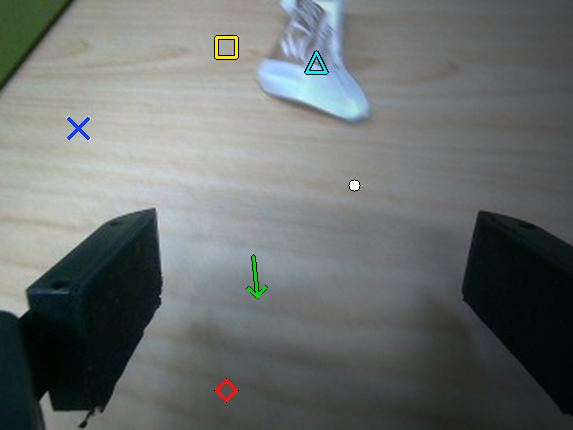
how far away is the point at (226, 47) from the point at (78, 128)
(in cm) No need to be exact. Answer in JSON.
{"result_cm": 7}

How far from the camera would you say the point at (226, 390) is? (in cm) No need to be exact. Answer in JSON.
{"result_cm": 10}

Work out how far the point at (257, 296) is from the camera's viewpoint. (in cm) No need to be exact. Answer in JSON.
{"result_cm": 11}

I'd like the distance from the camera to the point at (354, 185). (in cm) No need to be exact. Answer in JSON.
{"result_cm": 13}

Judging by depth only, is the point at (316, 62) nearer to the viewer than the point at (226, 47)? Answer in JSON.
{"result": true}

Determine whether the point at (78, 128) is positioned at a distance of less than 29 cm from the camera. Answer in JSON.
{"result": true}

